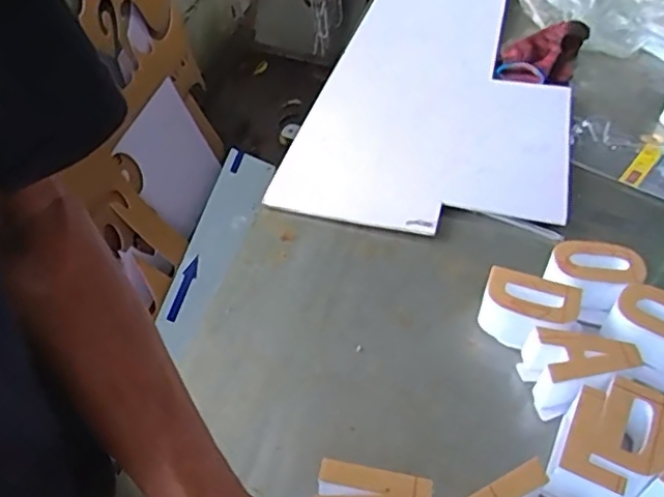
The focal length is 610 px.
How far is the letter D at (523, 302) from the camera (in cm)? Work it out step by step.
Edge pixels: (481, 299), (575, 326)
Physical size ~ 9.2 cm
Size in the image = sqrt((575 - 481)**2 + (326 - 299)**2) = 98 px
Distance from the camera = focal length * physical size / size in the image = 610 * 9.2 / 98 = 57.3 cm
